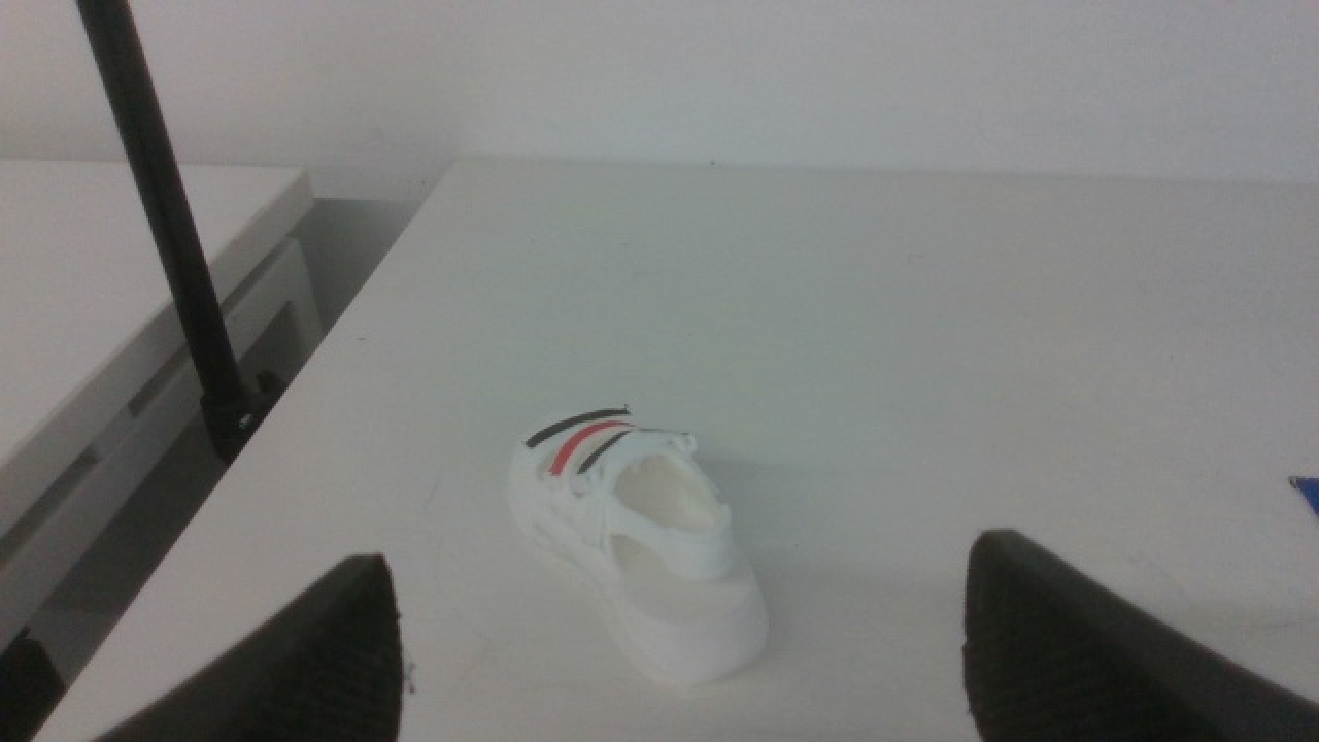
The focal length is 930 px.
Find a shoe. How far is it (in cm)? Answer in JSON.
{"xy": [637, 538], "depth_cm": 28.3}
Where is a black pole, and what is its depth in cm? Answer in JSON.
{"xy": [165, 227], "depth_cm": 44.8}
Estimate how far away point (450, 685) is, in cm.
29.1
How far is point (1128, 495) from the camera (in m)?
0.366
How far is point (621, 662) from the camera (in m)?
0.298
